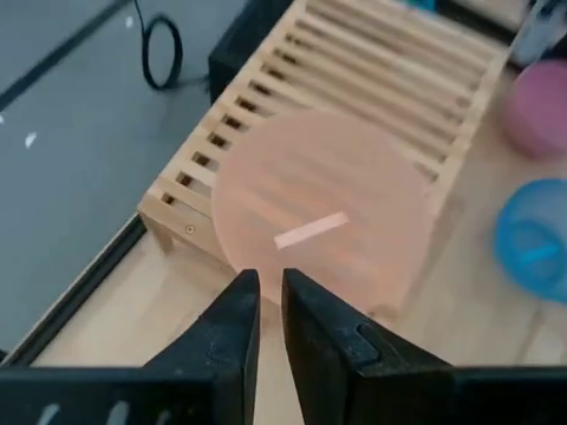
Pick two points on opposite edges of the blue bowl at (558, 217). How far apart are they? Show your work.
Real span ≈ 16.1 cm
Edge pixels: (555, 180), (555, 300)
Apparent span = 300 − 180 = 120 px
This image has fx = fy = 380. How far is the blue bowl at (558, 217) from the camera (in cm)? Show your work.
Distance = focal length × real span / apparent span = 380 × 16.1 / 120 = 51.0 cm
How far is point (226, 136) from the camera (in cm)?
39.2
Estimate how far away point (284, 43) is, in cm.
44.0
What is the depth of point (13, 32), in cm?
169.3
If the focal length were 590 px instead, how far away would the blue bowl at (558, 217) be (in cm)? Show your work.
Distance = focal length × real span / apparent span = 590 × 16.1 / 120 = 79.2 cm
